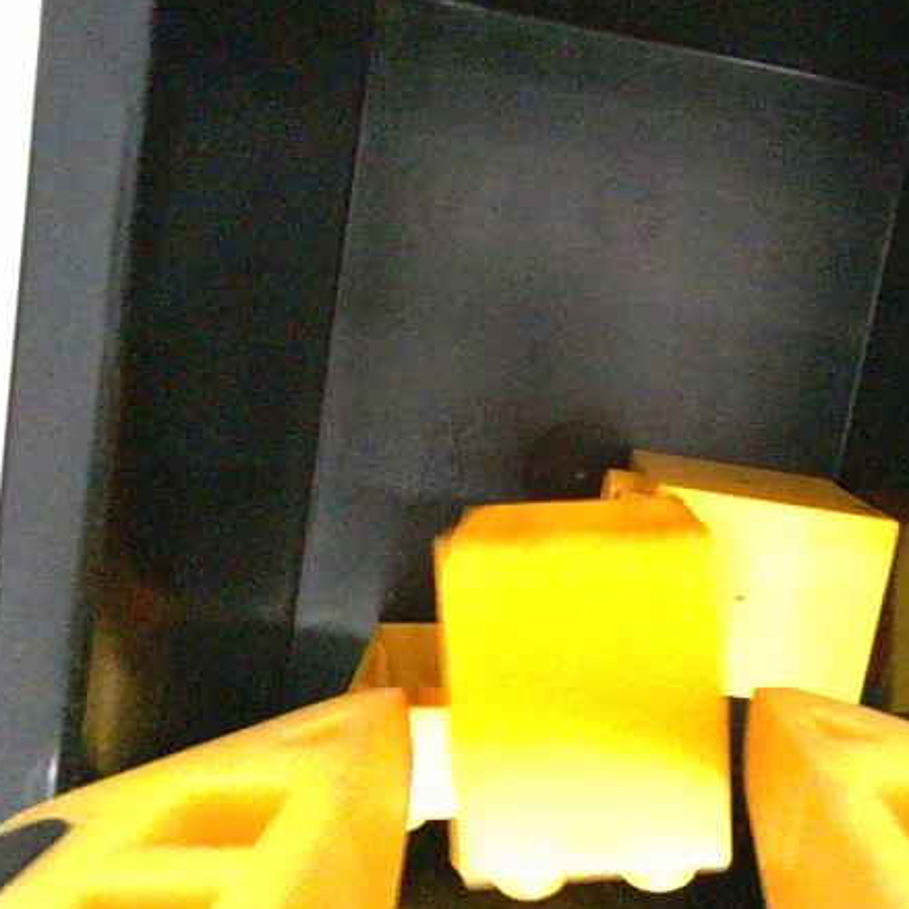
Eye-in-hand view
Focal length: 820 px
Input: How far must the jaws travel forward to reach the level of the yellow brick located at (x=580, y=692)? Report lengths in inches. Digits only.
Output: 0.2
